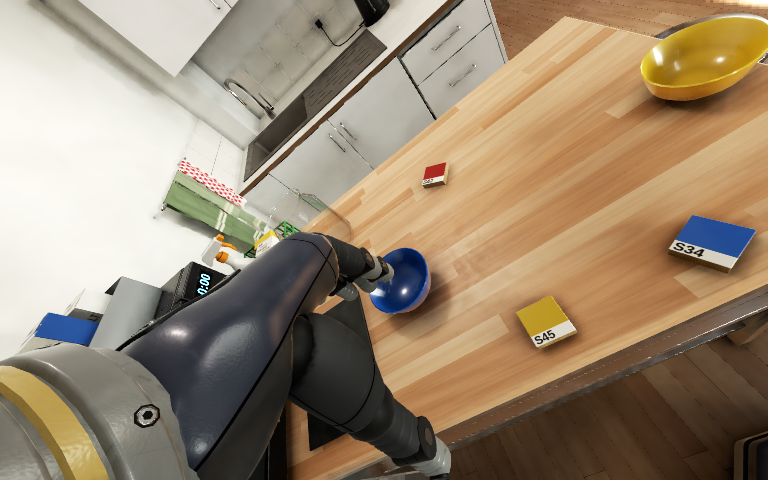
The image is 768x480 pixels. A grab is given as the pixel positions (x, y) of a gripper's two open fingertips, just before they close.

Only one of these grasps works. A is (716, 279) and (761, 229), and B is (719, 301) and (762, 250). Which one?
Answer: A

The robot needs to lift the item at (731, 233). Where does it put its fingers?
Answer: [[691, 269], [724, 220]]

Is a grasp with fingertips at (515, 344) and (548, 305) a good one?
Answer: No

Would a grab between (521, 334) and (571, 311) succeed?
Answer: Yes

